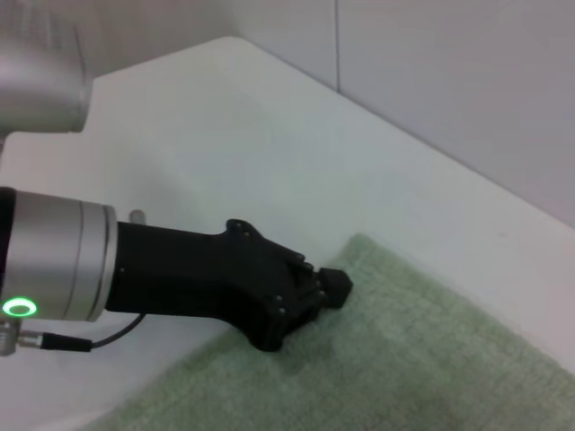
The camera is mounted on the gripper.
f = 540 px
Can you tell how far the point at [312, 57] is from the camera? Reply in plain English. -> The z-distance from the camera to the point at [312, 57] is 56.0 centimeters.
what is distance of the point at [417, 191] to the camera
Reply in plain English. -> The estimated depth of the point at [417, 191] from the camera is 42.0 centimeters.
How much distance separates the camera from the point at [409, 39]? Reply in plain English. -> The point at [409, 39] is at a depth of 43.3 centimeters.
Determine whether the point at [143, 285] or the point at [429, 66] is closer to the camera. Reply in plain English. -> For the point at [143, 285] versus the point at [429, 66], closer to the camera is the point at [143, 285].
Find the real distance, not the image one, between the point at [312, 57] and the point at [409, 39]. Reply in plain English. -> In the real scene, the point at [312, 57] and the point at [409, 39] are separated by 14.8 centimeters, point to point.
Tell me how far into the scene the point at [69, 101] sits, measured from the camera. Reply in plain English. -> Measured from the camera, the point at [69, 101] is 21.0 centimeters away.
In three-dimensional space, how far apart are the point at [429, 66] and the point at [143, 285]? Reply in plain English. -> Between the point at [429, 66] and the point at [143, 285], the distance is 28.6 centimeters.
